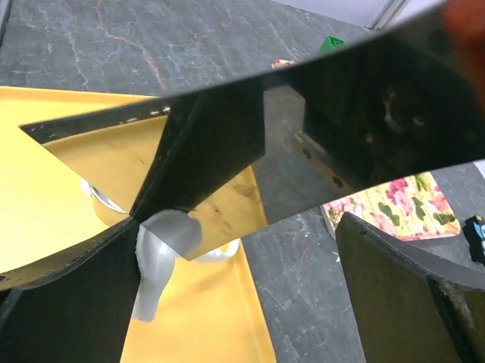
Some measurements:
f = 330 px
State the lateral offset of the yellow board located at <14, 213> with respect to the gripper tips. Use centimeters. 17.8 centimeters to the left
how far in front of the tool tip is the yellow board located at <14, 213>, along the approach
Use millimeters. about 59 millimeters
